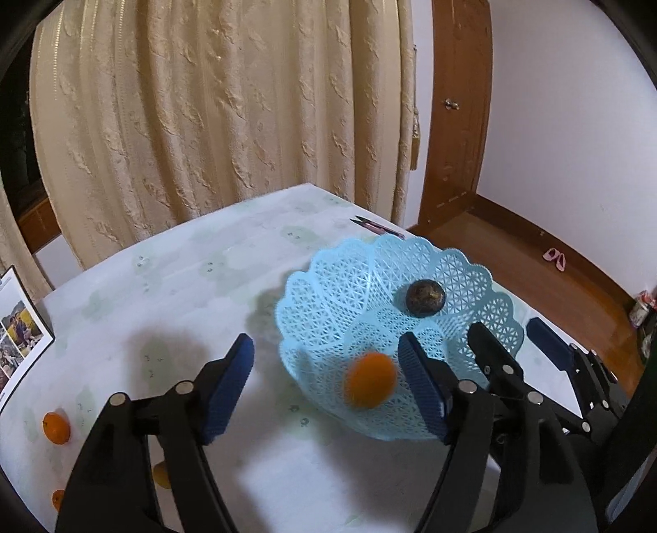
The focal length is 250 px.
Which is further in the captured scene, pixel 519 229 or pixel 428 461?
pixel 519 229

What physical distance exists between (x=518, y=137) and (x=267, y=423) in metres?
2.432

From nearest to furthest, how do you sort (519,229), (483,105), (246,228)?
1. (246,228)
2. (483,105)
3. (519,229)

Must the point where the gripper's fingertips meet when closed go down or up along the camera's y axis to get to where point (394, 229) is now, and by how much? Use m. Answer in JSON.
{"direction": "up", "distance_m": 0.102}

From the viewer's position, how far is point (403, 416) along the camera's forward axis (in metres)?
0.161

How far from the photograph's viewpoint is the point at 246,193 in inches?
24.56

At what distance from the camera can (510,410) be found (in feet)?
0.231

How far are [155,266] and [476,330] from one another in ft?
1.366

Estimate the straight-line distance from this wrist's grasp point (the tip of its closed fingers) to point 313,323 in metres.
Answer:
0.100

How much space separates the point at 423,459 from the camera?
144mm

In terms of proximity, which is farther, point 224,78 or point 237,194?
point 237,194

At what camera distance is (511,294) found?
271 mm

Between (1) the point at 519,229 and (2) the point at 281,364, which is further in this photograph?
(1) the point at 519,229

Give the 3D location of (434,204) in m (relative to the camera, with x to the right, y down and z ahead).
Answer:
(0.754, -0.460, 1.603)

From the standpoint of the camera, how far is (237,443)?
15.9 centimetres

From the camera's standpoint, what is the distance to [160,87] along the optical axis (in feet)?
1.083

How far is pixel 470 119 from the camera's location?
1.387m

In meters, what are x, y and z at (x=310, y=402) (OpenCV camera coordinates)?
(-0.013, 0.110, 0.191)

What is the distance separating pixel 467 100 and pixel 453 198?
2.612ft

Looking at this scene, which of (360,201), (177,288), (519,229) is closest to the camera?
(177,288)

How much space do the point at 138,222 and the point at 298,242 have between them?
16.16 inches

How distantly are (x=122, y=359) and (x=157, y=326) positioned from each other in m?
0.064

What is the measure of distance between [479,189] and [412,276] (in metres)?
2.318

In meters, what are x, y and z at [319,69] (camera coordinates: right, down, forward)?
(-0.021, -0.597, 0.571)

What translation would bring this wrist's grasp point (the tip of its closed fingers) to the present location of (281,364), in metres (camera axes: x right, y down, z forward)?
(-0.041, 0.052, 0.089)

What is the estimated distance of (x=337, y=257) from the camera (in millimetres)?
264

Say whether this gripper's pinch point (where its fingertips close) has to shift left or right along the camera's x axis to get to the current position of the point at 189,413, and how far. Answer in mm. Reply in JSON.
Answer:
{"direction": "left", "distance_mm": 42}
